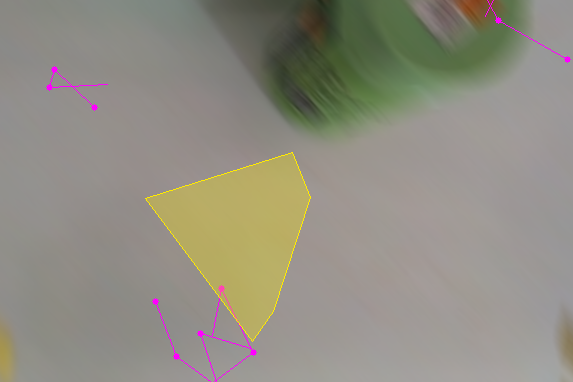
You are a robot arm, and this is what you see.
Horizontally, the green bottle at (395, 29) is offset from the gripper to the right.
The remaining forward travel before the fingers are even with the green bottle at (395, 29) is 8 cm.
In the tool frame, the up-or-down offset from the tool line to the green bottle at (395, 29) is 2 cm up.
